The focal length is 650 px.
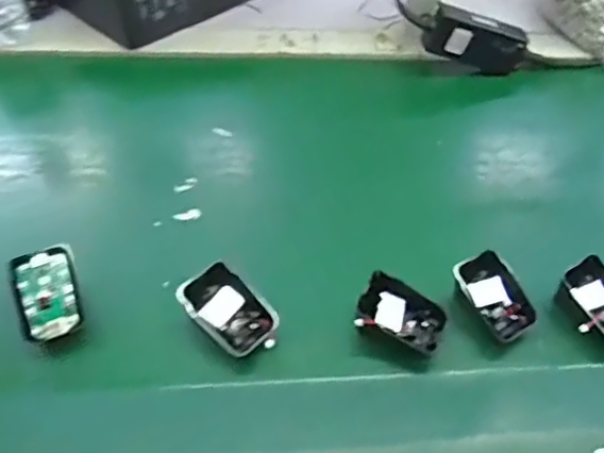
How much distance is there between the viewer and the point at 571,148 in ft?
2.654

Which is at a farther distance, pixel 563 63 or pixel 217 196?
pixel 563 63

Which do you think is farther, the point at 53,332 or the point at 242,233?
the point at 242,233

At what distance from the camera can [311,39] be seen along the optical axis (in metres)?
0.765

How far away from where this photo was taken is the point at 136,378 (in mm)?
531

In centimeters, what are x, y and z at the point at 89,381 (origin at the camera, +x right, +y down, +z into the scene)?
(-15.3, 11.2, 52.4)

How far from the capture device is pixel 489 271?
509mm

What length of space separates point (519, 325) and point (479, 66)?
1.093 feet

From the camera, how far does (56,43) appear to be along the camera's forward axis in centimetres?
76.4

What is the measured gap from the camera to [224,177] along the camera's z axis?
0.634 metres

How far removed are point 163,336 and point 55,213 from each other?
0.160 metres

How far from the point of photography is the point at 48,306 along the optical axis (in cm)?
52.0

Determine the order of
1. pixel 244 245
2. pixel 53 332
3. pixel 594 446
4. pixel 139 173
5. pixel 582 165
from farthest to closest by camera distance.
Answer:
1. pixel 582 165
2. pixel 139 173
3. pixel 244 245
4. pixel 53 332
5. pixel 594 446

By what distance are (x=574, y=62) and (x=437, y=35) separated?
19.4 cm

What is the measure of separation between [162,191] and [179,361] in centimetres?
16.5

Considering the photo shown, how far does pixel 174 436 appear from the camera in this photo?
0.524 metres

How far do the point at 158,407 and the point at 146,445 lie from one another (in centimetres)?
2.6

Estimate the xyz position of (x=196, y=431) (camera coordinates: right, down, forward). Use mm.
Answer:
(-77, 153, 527)

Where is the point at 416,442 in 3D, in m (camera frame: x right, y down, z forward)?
(0.089, 0.165, 0.512)

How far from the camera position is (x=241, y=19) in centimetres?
80.3

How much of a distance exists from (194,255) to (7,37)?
0.390 m

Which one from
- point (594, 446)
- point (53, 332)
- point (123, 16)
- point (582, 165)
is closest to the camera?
point (594, 446)
